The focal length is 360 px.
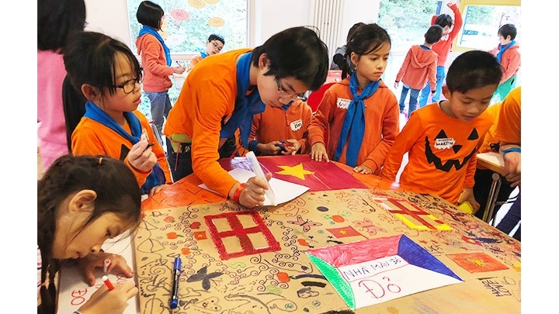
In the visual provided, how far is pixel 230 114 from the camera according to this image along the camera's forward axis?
1.21 metres

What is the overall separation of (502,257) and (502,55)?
3.88 meters

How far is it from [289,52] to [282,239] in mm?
505

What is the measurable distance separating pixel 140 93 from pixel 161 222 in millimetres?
439

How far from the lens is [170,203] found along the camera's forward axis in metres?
1.02

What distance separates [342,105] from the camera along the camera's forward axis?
5.61 feet

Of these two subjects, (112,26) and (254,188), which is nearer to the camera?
(254,188)

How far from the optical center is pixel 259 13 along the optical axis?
371 cm

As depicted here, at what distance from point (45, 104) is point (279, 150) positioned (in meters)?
0.91

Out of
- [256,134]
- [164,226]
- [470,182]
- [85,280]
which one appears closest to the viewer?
[85,280]

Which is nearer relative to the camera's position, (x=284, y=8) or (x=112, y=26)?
(x=112, y=26)

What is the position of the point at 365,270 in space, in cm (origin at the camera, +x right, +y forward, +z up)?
(19, 80, -25)

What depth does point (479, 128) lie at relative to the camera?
1373 mm

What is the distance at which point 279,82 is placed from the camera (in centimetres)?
105

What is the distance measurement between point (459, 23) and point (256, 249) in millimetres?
4925

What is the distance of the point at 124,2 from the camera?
3133mm

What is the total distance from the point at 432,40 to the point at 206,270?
4.04m

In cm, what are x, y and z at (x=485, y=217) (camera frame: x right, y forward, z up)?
(89, 157, -26)

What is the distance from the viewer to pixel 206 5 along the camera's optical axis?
3.50 meters

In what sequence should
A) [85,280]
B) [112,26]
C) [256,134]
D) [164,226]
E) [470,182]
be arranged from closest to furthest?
[85,280] → [164,226] → [470,182] → [256,134] → [112,26]

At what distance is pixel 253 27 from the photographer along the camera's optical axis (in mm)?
3850

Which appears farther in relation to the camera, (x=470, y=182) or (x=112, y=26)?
(x=112, y=26)

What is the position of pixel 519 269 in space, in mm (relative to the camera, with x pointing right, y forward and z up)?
(560, 853, -263)
